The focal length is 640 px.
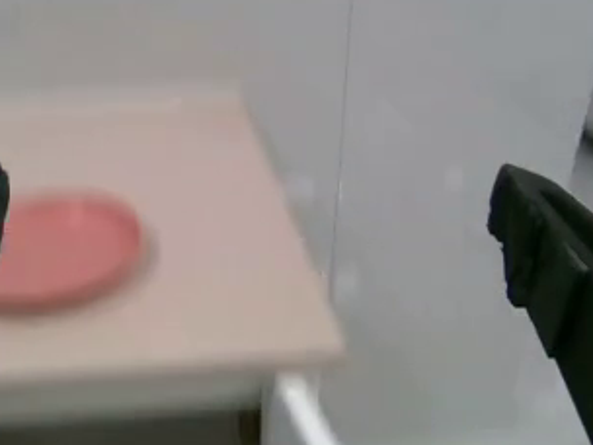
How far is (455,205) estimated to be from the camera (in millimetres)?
1195

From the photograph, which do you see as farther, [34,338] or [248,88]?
[248,88]

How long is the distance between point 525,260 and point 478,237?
1.153 m

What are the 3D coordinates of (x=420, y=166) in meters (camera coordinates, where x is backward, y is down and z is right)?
(-1.128, -0.096, 0.207)

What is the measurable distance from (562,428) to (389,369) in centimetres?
36.5

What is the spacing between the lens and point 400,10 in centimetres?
96.6

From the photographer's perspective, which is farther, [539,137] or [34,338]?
[539,137]

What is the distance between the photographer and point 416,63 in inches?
40.02

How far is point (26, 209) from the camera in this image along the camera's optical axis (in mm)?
573

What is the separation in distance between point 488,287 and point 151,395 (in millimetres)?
1001

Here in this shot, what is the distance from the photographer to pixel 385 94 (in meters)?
1.036

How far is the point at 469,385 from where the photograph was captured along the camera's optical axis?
1.425m

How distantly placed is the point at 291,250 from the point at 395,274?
0.733 meters

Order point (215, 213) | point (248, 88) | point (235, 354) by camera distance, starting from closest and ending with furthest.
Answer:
point (235, 354) → point (215, 213) → point (248, 88)

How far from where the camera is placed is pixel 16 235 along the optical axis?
0.548 m

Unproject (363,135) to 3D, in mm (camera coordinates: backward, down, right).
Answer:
(-1067, -143, 105)

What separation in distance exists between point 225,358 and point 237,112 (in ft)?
1.508

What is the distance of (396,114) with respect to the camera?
1.059 m

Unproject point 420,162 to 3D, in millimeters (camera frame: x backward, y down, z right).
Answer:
(-1123, -102, 206)

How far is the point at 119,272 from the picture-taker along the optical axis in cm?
49.8

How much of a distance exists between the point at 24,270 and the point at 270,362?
0.753 feet

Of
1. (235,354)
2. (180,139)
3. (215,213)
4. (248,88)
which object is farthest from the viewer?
(248,88)
